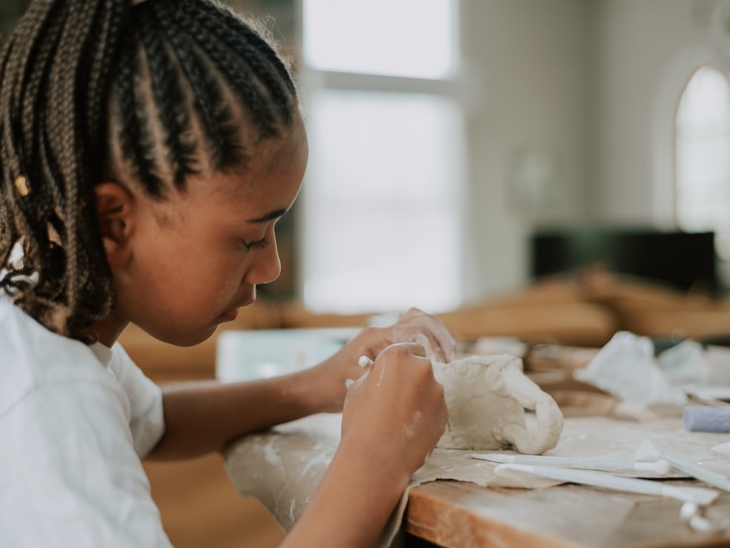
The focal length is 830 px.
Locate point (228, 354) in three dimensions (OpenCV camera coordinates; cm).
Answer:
(-24, 14, 143)

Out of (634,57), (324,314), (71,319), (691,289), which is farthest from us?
(634,57)

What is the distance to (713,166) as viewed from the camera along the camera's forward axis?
6.24 m

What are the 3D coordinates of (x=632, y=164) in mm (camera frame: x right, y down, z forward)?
(2278, -930, 7041)

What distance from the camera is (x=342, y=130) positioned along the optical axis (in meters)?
6.46

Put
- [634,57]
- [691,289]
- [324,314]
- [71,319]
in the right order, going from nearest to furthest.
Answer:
1. [71,319]
2. [324,314]
3. [691,289]
4. [634,57]

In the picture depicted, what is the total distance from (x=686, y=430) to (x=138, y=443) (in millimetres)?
586

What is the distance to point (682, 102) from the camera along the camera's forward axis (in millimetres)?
6519

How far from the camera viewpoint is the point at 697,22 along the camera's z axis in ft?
20.3

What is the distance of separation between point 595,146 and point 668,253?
190 cm

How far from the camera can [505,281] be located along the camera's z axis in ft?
23.4

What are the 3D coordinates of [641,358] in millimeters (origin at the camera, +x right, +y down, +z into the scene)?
(366, 111, 1098)

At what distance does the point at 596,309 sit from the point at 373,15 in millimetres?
4211

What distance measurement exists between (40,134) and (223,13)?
20cm

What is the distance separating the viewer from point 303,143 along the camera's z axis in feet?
2.48

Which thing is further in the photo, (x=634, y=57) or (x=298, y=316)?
(x=634, y=57)

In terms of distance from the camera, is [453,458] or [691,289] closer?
[453,458]

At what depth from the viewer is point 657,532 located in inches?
17.7

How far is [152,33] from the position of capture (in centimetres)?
67

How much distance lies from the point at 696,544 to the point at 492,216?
671cm

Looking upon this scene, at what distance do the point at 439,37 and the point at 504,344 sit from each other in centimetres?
584

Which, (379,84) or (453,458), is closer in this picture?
(453,458)

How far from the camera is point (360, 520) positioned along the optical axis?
0.58 m
